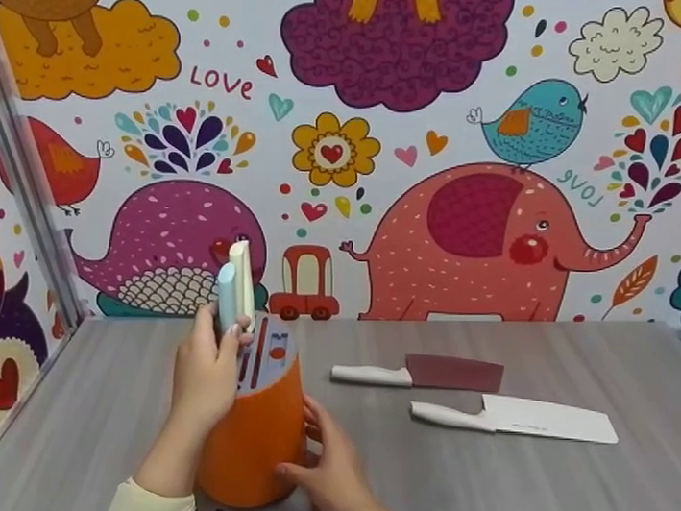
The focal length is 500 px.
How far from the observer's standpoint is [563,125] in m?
0.779

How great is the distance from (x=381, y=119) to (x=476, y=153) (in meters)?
0.161

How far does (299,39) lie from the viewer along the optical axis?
71.2 cm

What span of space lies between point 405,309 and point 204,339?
532 mm

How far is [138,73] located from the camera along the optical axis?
0.744 m

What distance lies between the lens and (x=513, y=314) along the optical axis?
38.54 inches

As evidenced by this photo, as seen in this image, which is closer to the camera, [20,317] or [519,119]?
[519,119]

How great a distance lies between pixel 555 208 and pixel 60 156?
2.757 ft

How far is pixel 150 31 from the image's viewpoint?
27.94 inches

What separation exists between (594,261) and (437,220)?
0.943ft

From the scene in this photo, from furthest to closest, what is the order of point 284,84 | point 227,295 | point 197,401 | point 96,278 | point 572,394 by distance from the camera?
point 96,278
point 572,394
point 284,84
point 227,295
point 197,401

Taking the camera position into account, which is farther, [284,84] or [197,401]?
[284,84]

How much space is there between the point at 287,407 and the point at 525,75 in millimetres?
571

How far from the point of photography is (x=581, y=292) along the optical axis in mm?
951

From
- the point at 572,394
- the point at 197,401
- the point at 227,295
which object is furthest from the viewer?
the point at 572,394

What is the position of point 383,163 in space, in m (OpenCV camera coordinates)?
(0.069, -0.150, 0.818)

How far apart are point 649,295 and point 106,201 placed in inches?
39.12

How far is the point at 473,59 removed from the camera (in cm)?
72.6

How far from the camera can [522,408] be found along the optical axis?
79.8 cm

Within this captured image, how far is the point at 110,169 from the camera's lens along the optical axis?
83.3 cm

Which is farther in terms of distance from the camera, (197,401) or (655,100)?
(655,100)

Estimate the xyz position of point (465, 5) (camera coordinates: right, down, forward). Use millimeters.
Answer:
(172, -346, 688)

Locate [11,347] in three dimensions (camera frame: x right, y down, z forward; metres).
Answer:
(-0.563, 0.156, 0.826)
